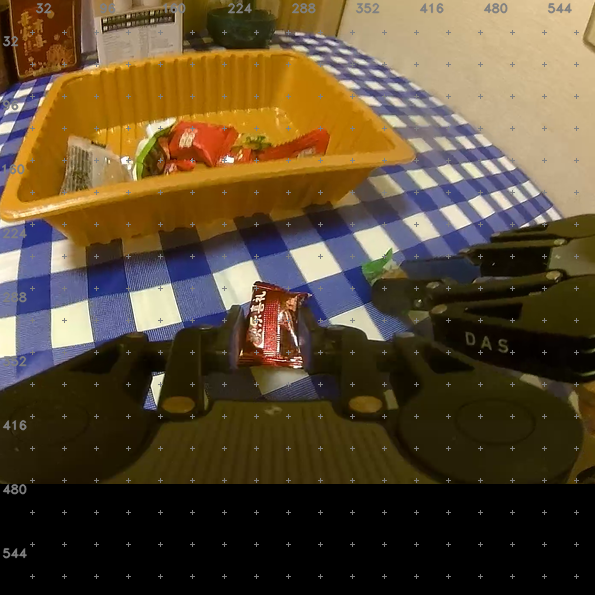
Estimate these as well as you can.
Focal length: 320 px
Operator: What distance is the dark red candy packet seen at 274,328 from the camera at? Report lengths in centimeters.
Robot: 15.0 centimeters
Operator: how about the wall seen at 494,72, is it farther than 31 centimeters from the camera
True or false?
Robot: true
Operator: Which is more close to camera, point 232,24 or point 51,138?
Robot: point 51,138
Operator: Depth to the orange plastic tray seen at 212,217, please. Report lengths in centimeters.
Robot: 21.8 centimeters
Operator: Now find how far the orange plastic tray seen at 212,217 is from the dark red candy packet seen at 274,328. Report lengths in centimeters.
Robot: 10.2 centimeters
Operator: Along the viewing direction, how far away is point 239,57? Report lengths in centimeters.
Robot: 29.3 centimeters
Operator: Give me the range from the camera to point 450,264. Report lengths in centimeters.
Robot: 17.7 centimeters
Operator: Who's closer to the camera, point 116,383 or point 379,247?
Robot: point 116,383
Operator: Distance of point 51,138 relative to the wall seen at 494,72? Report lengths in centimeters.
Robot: 58.9 centimeters
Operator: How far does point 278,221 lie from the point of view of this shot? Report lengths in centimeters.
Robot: 23.7 centimeters
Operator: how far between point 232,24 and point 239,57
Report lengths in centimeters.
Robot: 22.2 centimeters
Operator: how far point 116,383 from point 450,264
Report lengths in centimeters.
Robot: 17.9 centimeters
